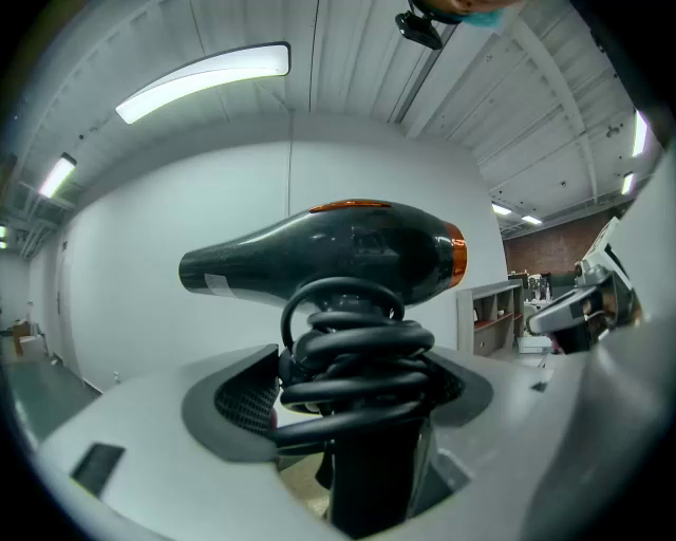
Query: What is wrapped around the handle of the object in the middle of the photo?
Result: A thick black cord is coiled around it.
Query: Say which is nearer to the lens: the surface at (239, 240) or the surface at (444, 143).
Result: The surface at (239, 240)
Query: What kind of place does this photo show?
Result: It shows a large indoor room with white walls, a white ceiling and bright overhead lights.
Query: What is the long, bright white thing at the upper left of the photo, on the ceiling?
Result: A ceiling light
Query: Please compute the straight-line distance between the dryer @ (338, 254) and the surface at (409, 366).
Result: 3.3 inches
